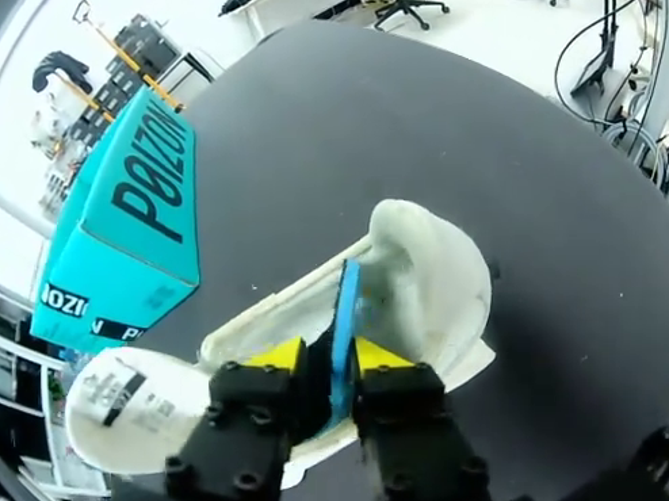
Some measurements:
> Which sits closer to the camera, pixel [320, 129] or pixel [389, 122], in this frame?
pixel [389, 122]
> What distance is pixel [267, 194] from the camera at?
310 mm
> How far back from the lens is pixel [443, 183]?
219 mm
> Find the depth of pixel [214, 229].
329 mm
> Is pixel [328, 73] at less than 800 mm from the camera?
yes
